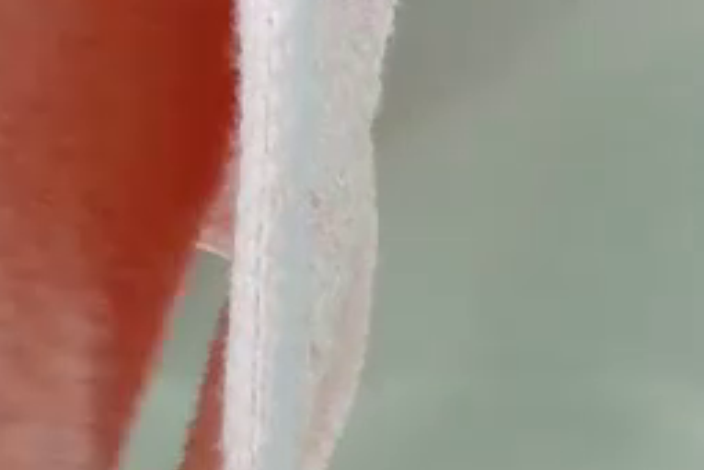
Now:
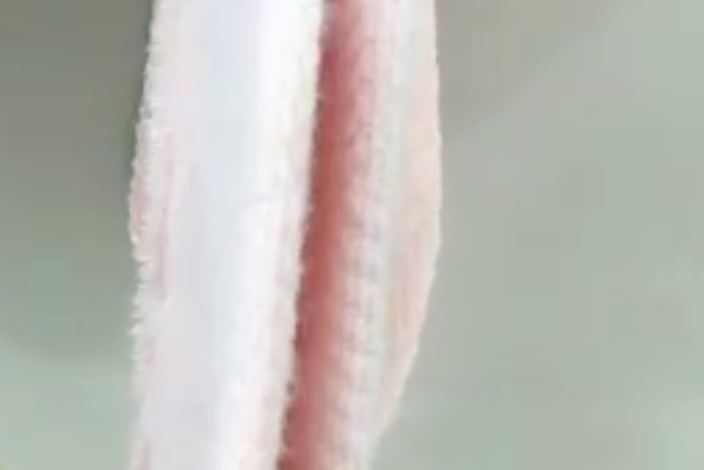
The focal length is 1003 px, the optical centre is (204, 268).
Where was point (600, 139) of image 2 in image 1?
[550, 111]
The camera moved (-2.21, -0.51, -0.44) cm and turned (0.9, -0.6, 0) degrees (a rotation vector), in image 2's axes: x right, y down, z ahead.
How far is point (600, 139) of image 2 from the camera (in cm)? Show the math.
In image 1: (550, 111)
Lens distortion: too large to triangulate
Depth by eye ≈ 45.0 cm
